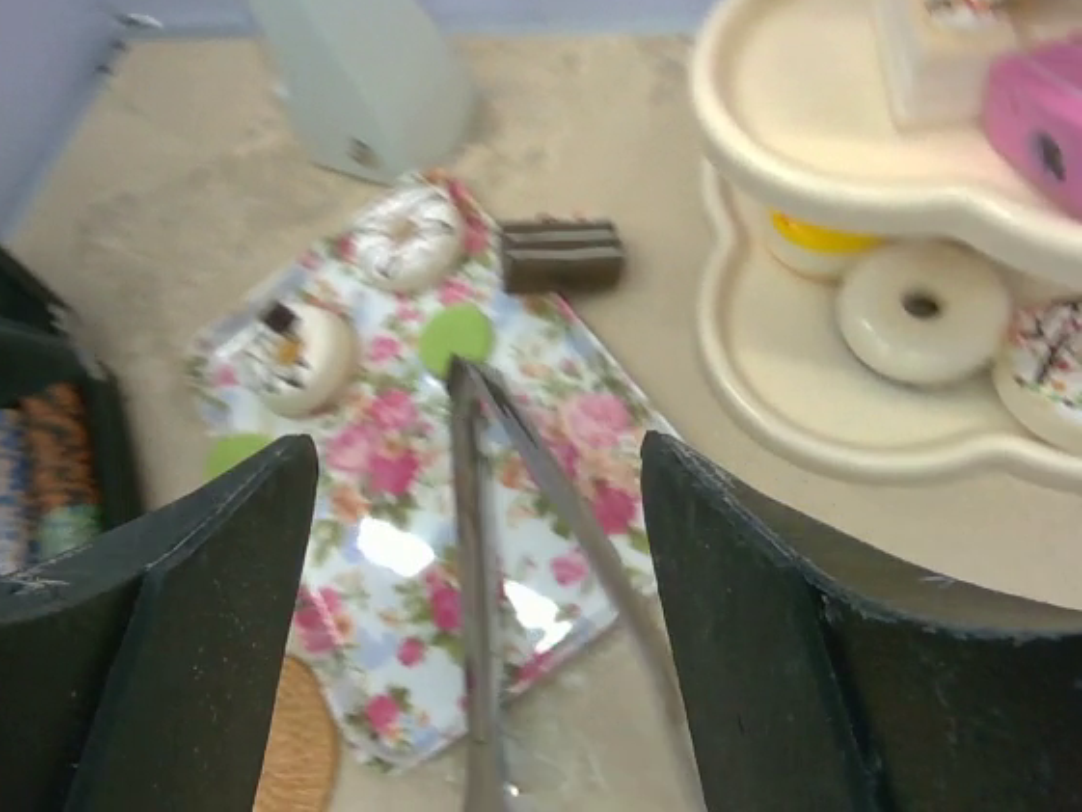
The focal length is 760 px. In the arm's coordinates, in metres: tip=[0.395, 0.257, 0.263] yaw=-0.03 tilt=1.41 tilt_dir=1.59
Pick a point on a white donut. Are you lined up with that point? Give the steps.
White donut: at (924, 305)
Spot straight below the gripper: (653, 646)
Gap right in the picture ≈ 0.144 m
Gap up in the picture ≈ 0.134 m
Picture right, in the arm's axes = (cos(yaw), sin(yaw)) = (cos(-0.03), sin(-0.03)) = (1.000, -0.030)
Picture up, in the arm's axes = (-sin(yaw), cos(yaw)) = (0.030, 1.000)
Move = gap right × picture right + gap up × picture up = 0.144 × (1.000, -0.030) + 0.134 × (0.030, 1.000) = (0.148, 0.130) m
New position = tip + move = (0.395, 0.257) + (0.148, 0.130) = (0.543, 0.387) m
Distance to move = √(0.148² + 0.130²) = 0.197 m
Lined up (within 0.02 m)? 0.197 ≥ 0.02, so no
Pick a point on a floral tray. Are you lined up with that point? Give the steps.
Floral tray: at (377, 620)
Spot straight below the gripper: (653, 646)
Gap right in the picture ≈ -0.138 m
Gap up in the picture ≈ 0.021 m
Picture right, in the arm's axes = (cos(yaw), sin(yaw)) = (cos(-0.03), sin(-0.03)) = (1.000, -0.030)
Picture up, in the arm's axes = (-sin(yaw), cos(yaw)) = (0.030, 1.000)
Move = gap right × picture right + gap up × picture up = -0.138 × (1.000, -0.030) + 0.021 × (0.030, 1.000) = (-0.137, 0.025) m
New position = tip + move = (0.395, 0.257) + (-0.137, 0.025) = (0.258, 0.282) m
Distance to move = √((-0.137)² + 0.025²) = 0.139 m
Lined up (within 0.02 m)? 0.139 ≥ 0.02, so no
